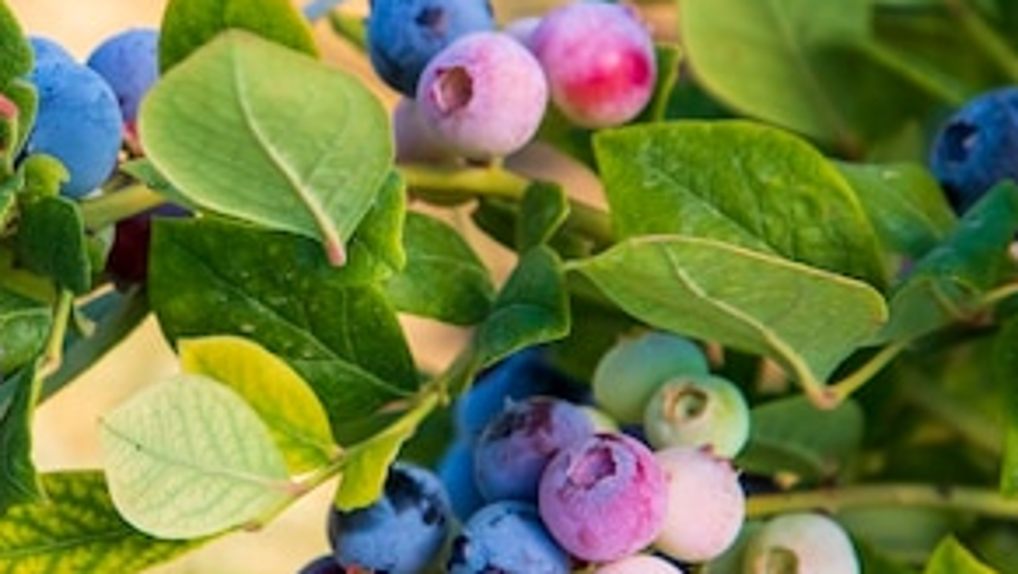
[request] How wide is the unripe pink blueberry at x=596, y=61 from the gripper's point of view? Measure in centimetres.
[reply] 1.4
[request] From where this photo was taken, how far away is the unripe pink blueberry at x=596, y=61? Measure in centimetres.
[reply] 38.8
